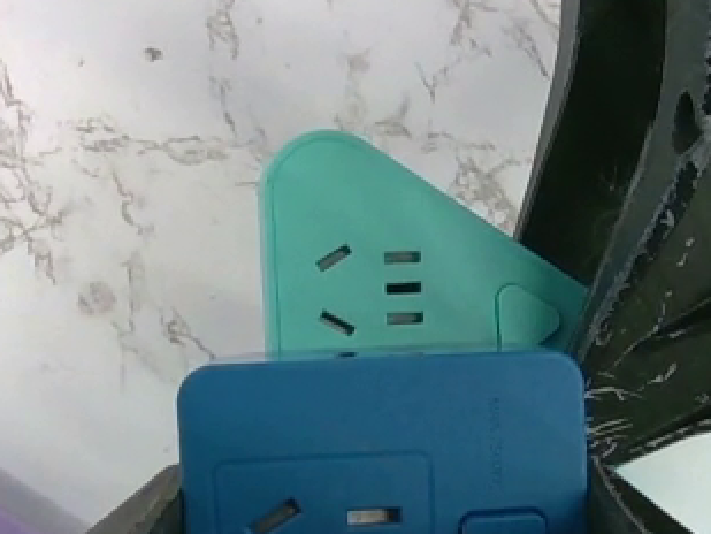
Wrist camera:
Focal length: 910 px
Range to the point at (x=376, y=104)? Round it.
~36 cm.

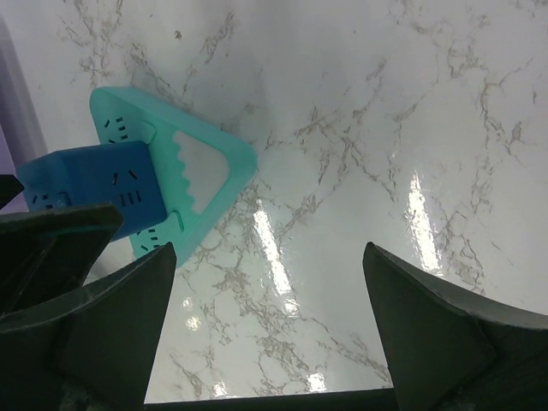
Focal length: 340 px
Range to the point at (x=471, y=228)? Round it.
~22 cm.

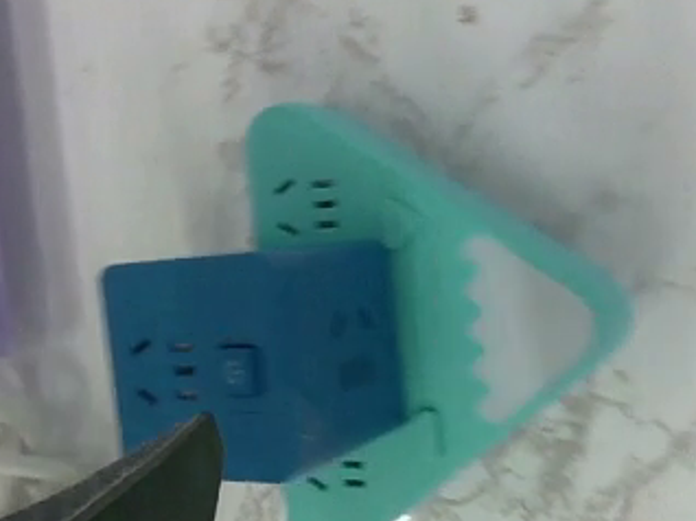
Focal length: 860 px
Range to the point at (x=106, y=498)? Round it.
~11 cm.

